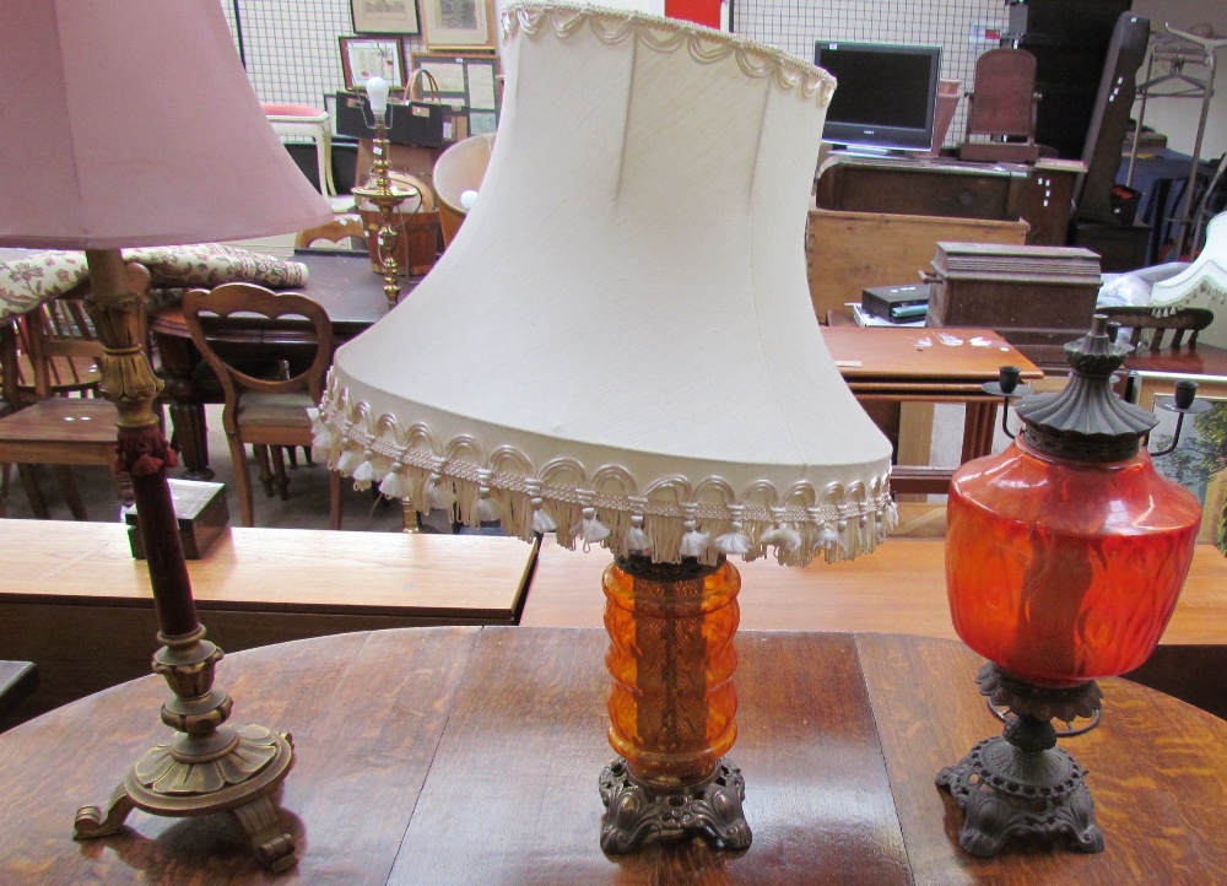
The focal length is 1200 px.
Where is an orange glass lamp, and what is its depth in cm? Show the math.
Pixel: (1059, 592)
Edge pixels: (1000, 849), (1103, 319)
Apparent size = sqrt((1103 - 1000)^2 + (849 - 319)^2) = 540 px
Actual size ≈ 48.7 cm
Distance = focal length * actual size / apparent size = 1200 * 48.7 / 540 = 108.2 cm
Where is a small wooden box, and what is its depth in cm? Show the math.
Pixel: (1017, 293)
Edge pixels: (934, 281), (1093, 306)
Apparent size = sqrt((1093 - 934)^2 + (306 - 281)^2) = 161 px
Actual size ≈ 36.1 cm
Distance = focal length * actual size / apparent size = 1200 * 36.1 / 161 = 269.1 cm
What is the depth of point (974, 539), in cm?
110.7
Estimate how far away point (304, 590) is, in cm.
168.1
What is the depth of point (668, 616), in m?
1.10
